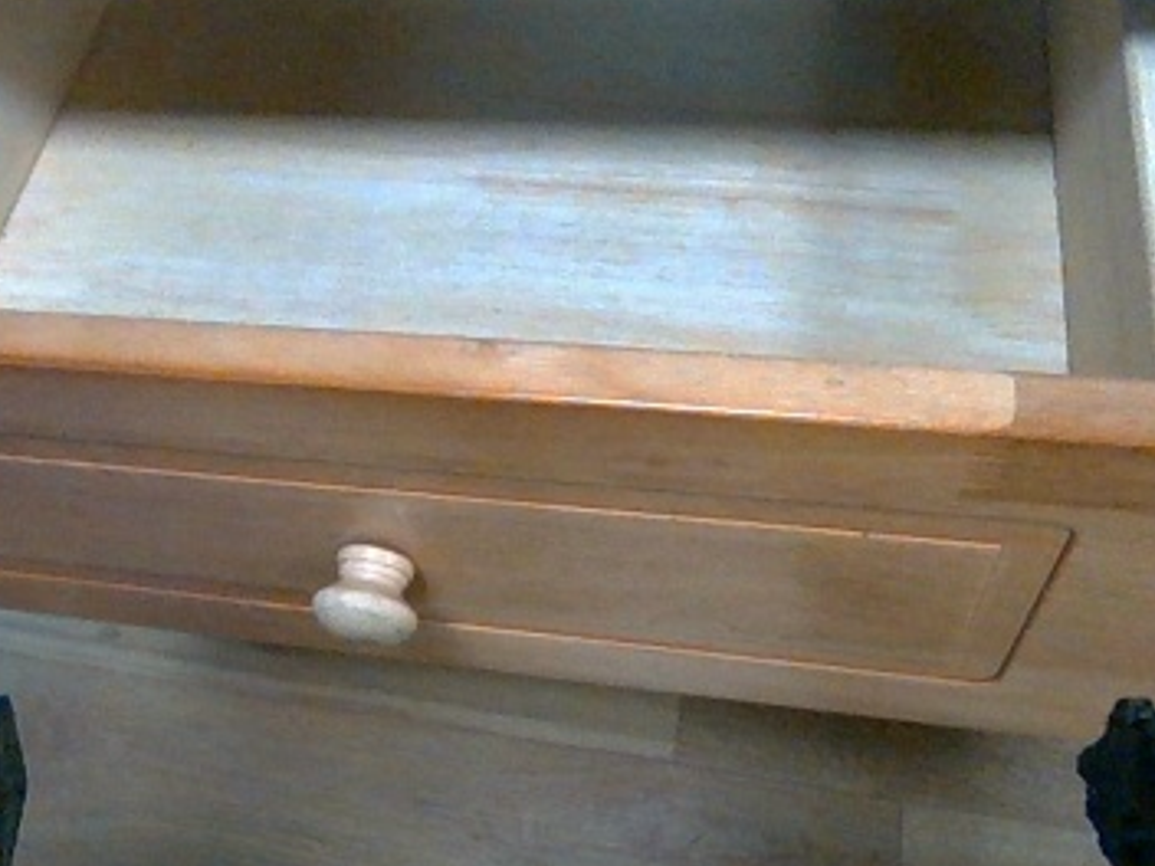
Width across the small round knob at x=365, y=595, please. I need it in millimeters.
Roughly 21 mm.
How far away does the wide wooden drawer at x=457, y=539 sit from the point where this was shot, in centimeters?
Roughly 29.4 cm.
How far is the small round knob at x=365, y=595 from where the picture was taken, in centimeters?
Roughly 29.7 cm.
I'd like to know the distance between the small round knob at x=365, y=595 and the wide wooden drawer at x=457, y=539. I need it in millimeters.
Roughly 25 mm.
